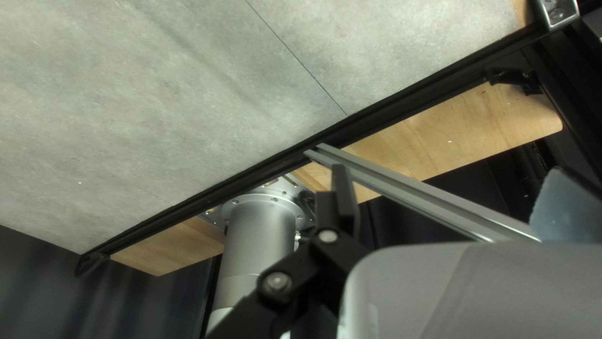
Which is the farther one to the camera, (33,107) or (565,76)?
(33,107)

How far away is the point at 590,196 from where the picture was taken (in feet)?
0.373

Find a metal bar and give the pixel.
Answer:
(413, 191)

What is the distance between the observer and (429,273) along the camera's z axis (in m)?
0.076

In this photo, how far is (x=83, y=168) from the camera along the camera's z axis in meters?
0.429

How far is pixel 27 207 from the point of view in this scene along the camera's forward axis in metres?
0.508

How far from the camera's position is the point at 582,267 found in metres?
0.074

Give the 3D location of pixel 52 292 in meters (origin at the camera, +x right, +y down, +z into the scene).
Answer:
(-0.452, 0.219, 0.617)

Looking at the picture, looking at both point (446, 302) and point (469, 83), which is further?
point (469, 83)

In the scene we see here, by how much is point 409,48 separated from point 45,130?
392 millimetres

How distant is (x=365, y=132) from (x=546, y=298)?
276 mm

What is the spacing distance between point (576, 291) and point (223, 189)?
1.290 ft

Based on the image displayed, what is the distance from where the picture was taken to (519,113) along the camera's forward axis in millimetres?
329

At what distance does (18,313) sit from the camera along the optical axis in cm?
56.7

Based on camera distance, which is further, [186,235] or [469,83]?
[186,235]

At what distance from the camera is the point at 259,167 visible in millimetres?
401

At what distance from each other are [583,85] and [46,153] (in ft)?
1.728

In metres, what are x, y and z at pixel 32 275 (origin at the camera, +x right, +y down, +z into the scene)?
(-0.472, 0.182, 0.597)
